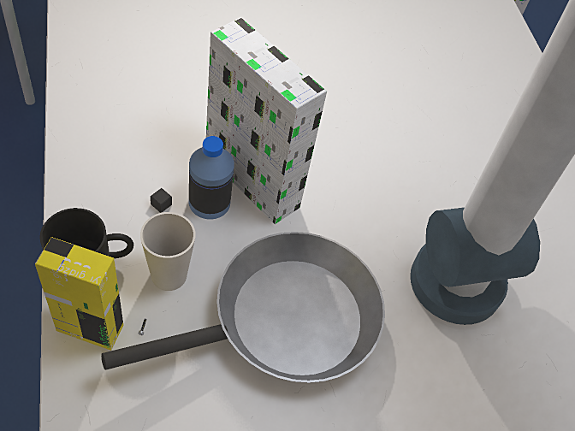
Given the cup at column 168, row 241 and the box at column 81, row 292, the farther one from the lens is the cup.
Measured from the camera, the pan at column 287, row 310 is 106.0 cm away.
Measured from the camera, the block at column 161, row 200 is 112.1 cm away.
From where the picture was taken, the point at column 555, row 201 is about 124.9 cm away.
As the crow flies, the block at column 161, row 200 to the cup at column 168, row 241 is 9.7 cm.
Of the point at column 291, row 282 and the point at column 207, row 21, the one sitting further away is the point at column 207, row 21.
